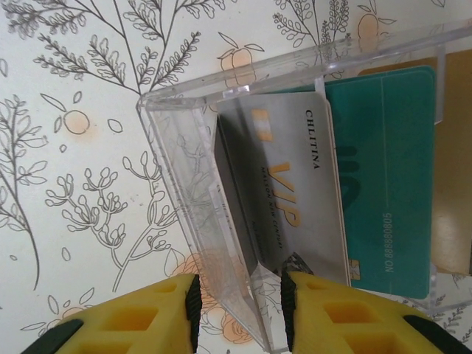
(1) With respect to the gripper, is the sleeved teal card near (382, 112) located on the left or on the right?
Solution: right
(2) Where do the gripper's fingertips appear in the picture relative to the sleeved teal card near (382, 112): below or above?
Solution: below
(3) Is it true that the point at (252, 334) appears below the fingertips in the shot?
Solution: yes
